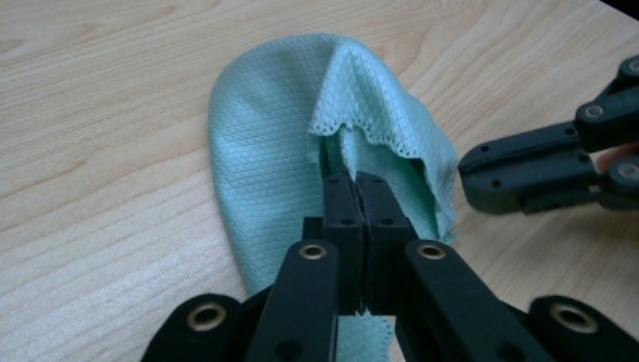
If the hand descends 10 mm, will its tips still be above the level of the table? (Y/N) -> Y
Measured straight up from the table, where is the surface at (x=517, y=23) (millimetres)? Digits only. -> 0
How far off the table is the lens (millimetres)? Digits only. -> 126
